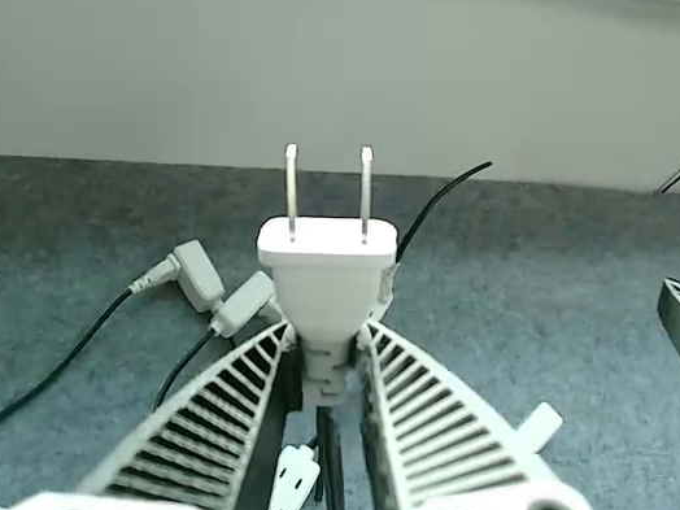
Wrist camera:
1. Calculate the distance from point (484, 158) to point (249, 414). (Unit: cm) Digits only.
56.4
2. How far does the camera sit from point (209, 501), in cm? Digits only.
8.2
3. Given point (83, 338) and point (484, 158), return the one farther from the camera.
point (484, 158)
